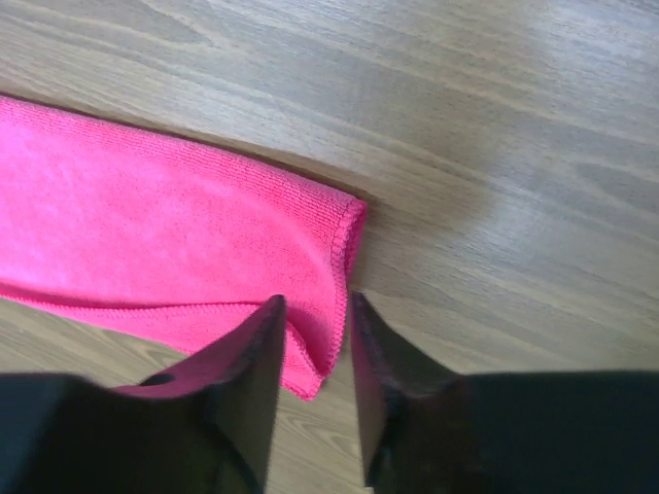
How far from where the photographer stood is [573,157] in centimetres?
13.8

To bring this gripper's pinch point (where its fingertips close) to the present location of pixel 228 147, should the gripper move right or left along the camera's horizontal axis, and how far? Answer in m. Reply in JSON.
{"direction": "left", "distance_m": 0.040}

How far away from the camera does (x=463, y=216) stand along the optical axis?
0.526 feet

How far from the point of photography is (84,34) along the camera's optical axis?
17.0cm

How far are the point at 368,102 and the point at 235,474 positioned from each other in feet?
0.413

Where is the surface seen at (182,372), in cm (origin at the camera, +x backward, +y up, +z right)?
(-7.9, -2.4, -2.9)

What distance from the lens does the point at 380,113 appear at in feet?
0.491

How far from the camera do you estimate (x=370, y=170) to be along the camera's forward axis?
16.2 cm

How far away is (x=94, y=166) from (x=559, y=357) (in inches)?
9.37

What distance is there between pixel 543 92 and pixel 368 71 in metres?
0.058

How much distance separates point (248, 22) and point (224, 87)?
27 millimetres

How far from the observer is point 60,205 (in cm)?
22.5

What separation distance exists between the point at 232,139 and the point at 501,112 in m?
0.107

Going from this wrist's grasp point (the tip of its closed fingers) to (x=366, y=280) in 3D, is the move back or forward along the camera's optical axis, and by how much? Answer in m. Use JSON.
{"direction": "forward", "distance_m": 0.042}

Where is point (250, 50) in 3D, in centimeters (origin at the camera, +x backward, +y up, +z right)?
(-15.2, 7.5, -3.0)

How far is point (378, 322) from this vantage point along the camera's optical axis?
4.39 inches

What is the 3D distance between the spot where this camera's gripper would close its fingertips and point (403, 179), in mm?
59

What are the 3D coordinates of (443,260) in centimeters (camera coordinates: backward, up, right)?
(-17.3, -0.5, 4.8)

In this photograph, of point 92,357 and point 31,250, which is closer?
point 31,250

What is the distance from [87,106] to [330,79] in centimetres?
12.1

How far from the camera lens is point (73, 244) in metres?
0.238

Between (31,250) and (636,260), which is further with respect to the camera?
(31,250)

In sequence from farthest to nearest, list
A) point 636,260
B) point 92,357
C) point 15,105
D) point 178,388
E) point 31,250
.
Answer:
point 92,357
point 31,250
point 15,105
point 636,260
point 178,388

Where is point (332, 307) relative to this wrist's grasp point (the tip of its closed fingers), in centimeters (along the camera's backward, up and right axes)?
(-4.5, -0.8, 0.6)

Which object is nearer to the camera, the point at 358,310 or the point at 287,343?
the point at 358,310

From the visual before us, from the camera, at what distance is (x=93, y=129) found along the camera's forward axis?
0.186 m

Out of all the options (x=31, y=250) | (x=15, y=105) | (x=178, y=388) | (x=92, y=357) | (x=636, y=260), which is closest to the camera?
(x=178, y=388)
